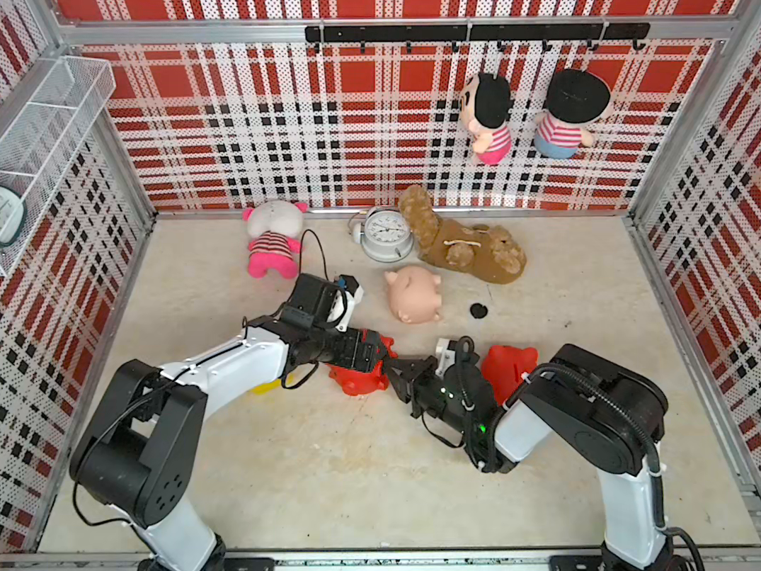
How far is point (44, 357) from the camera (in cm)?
89.8
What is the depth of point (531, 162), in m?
1.203
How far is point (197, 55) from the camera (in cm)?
97.1
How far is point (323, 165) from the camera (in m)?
1.196
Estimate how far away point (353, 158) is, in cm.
118.3
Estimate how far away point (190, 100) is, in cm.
104.8
